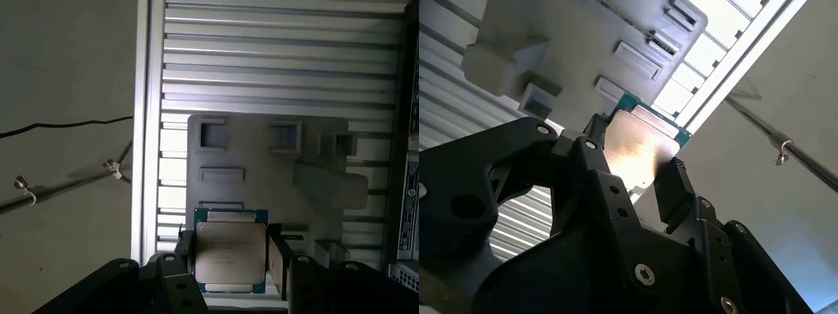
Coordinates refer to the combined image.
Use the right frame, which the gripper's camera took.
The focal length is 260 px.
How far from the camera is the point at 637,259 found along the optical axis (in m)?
0.064

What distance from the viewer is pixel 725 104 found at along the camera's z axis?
117.3 cm

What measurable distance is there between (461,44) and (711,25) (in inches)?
11.61

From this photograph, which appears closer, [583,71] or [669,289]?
[669,289]

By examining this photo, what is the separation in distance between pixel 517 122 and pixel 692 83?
275 millimetres

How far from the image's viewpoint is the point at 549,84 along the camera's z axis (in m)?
0.319

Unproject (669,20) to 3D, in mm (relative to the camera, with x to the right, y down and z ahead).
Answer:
(46, -152, 288)

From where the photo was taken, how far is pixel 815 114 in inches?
48.12

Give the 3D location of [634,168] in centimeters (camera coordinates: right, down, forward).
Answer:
(0.4, 0.7, 15.1)

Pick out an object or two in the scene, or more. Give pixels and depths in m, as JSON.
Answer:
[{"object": "cpu", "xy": [638, 148], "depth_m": 0.144}]

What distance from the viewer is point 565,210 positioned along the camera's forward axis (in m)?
0.093

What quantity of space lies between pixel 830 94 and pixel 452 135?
1.455 meters

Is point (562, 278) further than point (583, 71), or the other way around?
point (583, 71)

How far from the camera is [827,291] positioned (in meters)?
1.976

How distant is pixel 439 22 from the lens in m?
0.291

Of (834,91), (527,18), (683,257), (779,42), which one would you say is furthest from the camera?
(834,91)

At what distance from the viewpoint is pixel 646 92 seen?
328 millimetres
